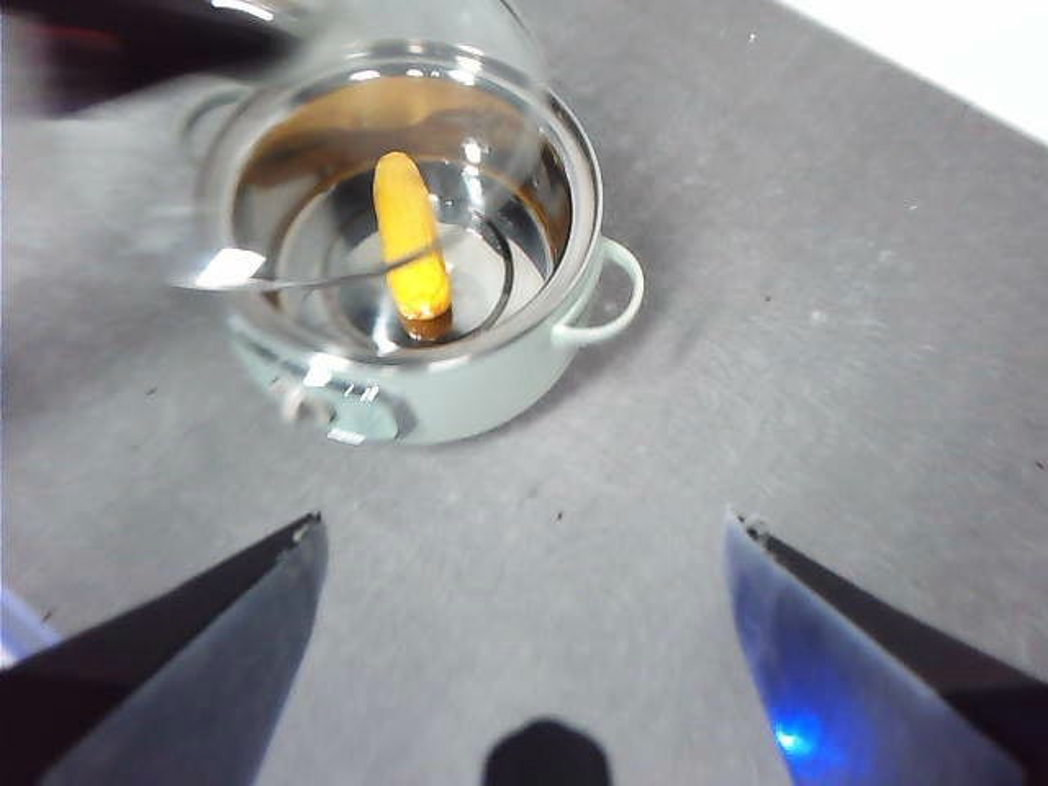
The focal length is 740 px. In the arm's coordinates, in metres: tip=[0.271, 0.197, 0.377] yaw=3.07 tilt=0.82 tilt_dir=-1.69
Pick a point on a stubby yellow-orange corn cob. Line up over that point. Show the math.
Stubby yellow-orange corn cob: pixel (410, 243)
Going straight down, the gripper lands at: (494, 682)
Gap right in the image ≈ -0.064 m
Gap up in the image ≈ 0.245 m
Image right, in the arm's axes = (cos(yaw), sin(yaw)) = (cos(3.07), sin(3.07)) = (-0.997, 0.072)
Image up, in the arm's axes = (-sin(yaw), cos(yaw)) = (-0.072, -0.997)
Move = gap right × image right + gap up × image up = -0.064 × (-0.997, 0.072) + 0.245 × (-0.072, -0.997) = (0.046, -0.249) m
Target = tip + move = (0.271, 0.197) + (0.046, -0.249) = (0.317, -0.052) m
Length of the move = √(0.046² + (-0.249)²) = 0.253 m
Lined up before the move (within 0.02 m)? 0.253 ≥ 0.02, so no
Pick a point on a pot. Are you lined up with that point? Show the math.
Pot: pixel (488, 388)
Going straight down, the gripper lands at: (494, 682)
Gap right in the image ≈ -0.011 m
Gap up in the image ≈ 0.155 m
Image right, in the arm's axes = (cos(yaw), sin(yaw)) = (cos(3.07), sin(3.07)) = (-0.997, 0.072)
Image up, in the arm's axes = (-sin(yaw), cos(yaw)) = (-0.072, -0.997)
Move = gap right × image right + gap up × image up = -0.011 × (-0.997, 0.072) + 0.155 × (-0.072, -0.997) = (0.000, -0.155) m
Target = tip + move = (0.271, 0.197) + (0.000, -0.155) = (0.271, 0.042) m
Length of the move = √(0.000² + (-0.155)²) = 0.155 m
Lined up (within 0.02 m)? 0.155 ≥ 0.02, so no
